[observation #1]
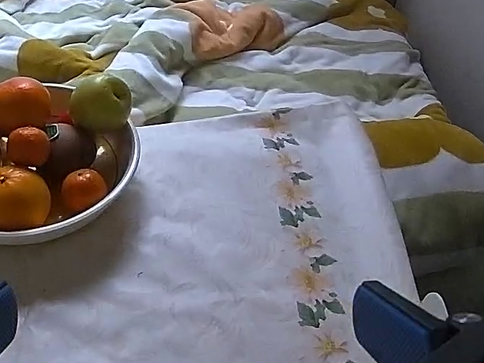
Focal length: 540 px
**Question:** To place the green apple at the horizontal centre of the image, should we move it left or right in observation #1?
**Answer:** right

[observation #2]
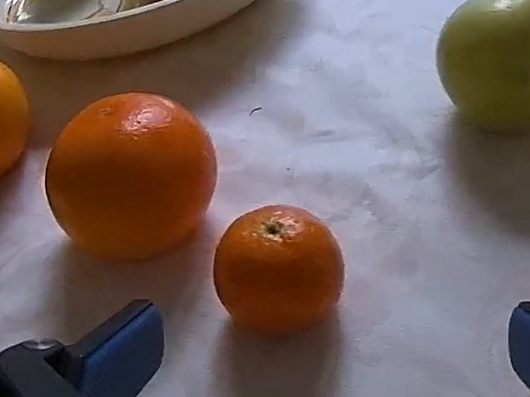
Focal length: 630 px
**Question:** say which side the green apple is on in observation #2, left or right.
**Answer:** right

